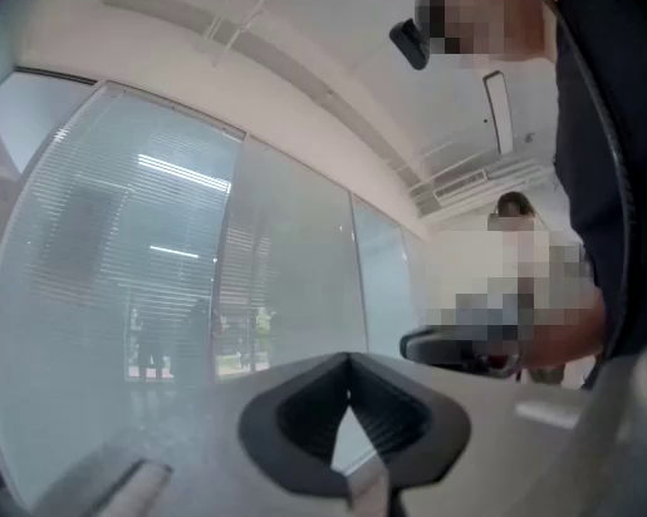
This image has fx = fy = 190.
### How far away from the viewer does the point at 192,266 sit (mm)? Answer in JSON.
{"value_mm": 728}

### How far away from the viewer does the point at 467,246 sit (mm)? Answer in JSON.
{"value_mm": 2424}

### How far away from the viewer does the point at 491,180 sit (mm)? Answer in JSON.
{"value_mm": 2283}

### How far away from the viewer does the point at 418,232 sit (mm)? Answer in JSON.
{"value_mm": 2653}

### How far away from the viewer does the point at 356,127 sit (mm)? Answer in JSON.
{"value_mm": 2110}

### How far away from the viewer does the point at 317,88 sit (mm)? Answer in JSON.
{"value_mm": 1656}

